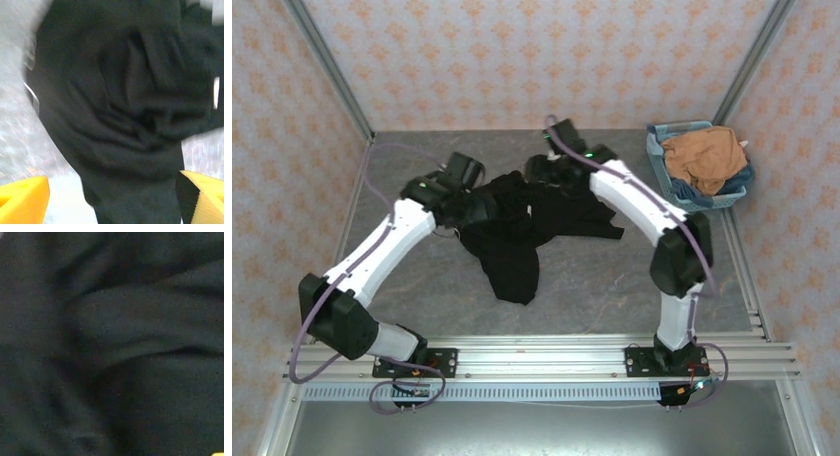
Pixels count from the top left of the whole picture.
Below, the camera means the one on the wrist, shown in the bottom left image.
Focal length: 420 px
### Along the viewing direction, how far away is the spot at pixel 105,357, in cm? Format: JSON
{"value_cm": 24.9}

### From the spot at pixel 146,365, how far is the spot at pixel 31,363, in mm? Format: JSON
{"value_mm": 67}

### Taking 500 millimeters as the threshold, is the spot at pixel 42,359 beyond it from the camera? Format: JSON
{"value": false}

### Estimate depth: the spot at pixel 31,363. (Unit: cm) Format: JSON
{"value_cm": 23.8}

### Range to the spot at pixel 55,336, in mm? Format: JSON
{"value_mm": 239}

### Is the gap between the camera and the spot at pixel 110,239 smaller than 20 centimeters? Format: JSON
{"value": false}

